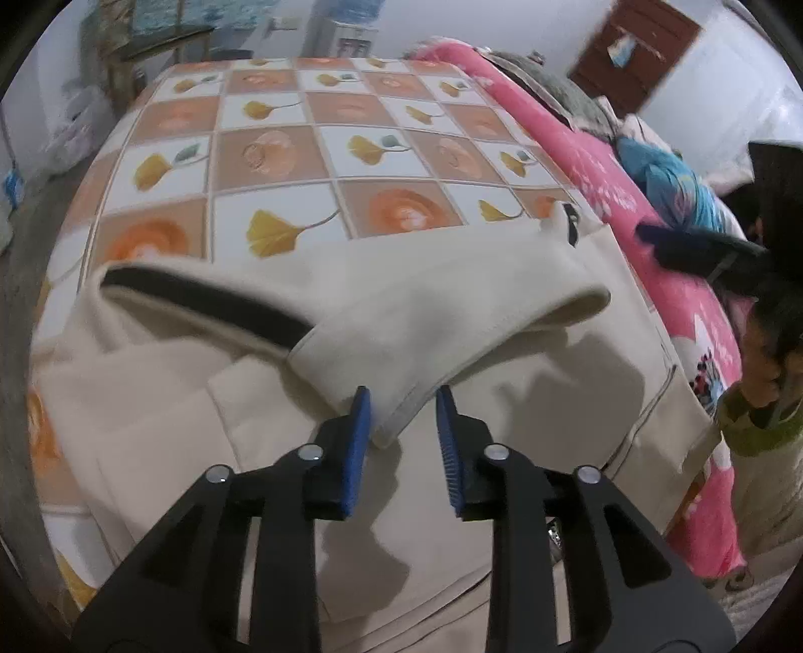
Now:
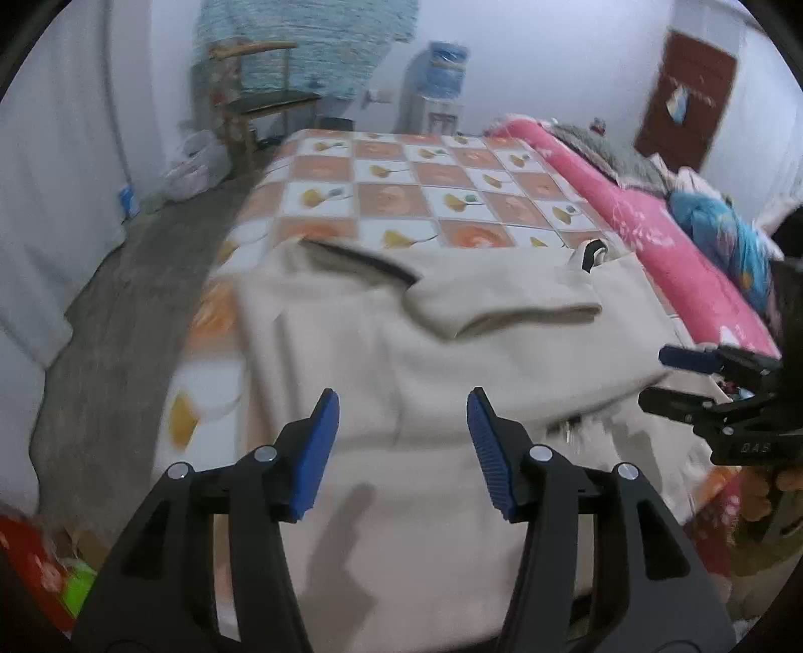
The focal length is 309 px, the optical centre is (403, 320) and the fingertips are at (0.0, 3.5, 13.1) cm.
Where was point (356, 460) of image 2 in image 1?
out of view
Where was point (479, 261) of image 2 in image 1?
[409, 267]
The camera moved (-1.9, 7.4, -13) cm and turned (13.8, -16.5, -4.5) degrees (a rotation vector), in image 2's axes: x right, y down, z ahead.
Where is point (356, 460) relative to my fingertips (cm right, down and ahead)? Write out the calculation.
Same point in image 1: out of view, so can't triangulate
Estimated depth ~ 17.0 cm
Right of the camera ~ -2.8 cm
Down from the camera ~ 8.4 cm
From the fingertips = (right, down, depth) - fingertips = (-2.8, 8.4, 17.0) - (0.0, 3.5, 13.1) = (-2.8, 4.9, 3.9) cm
Would the fingertips close on that exact spot? no
